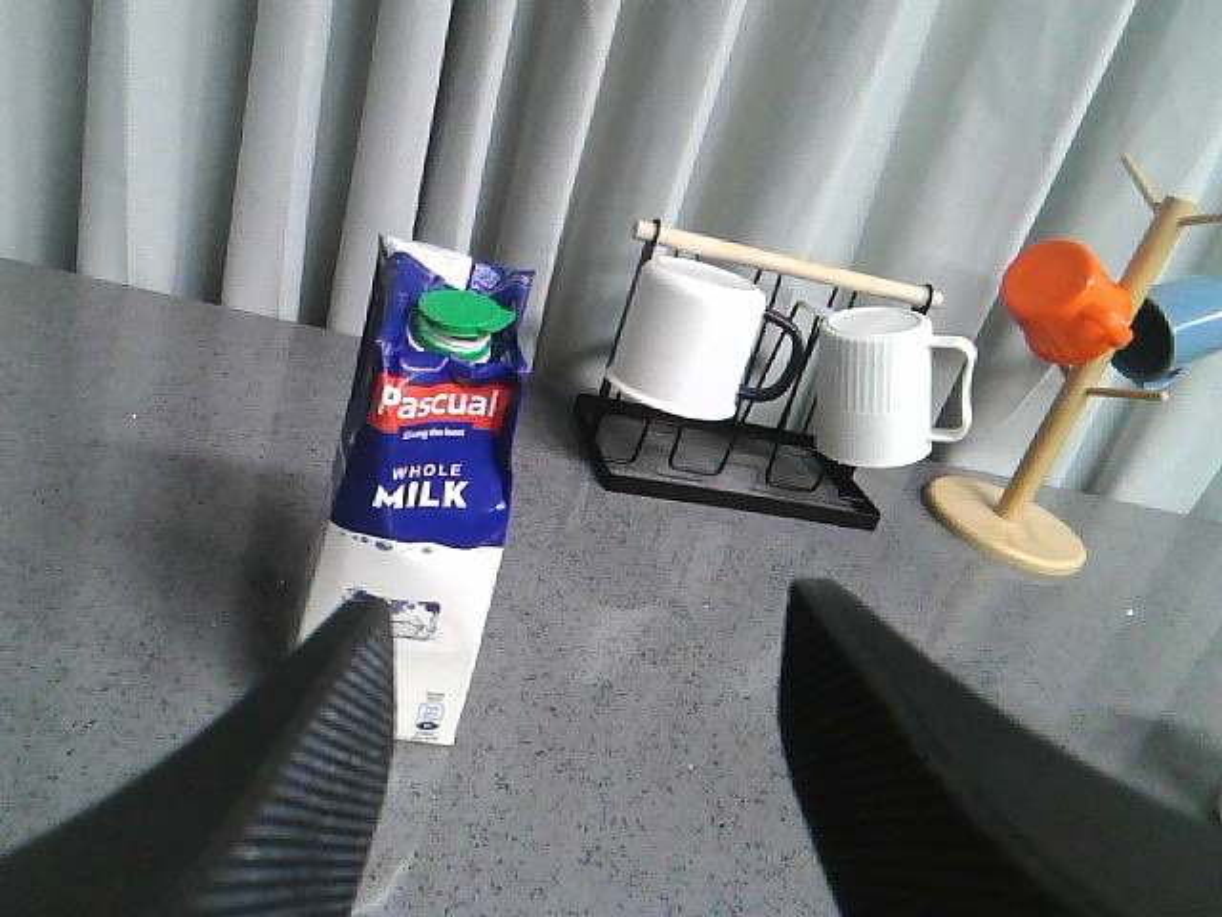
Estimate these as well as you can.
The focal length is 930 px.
Operator: To pick up the cup at (875, 352), how wide is it across? Give it in inches.
Robot: 4.3 in
Operator: Can you tell how far the cup at (875, 352) is from the camera? Give it in inches.
Robot: 25.5 in
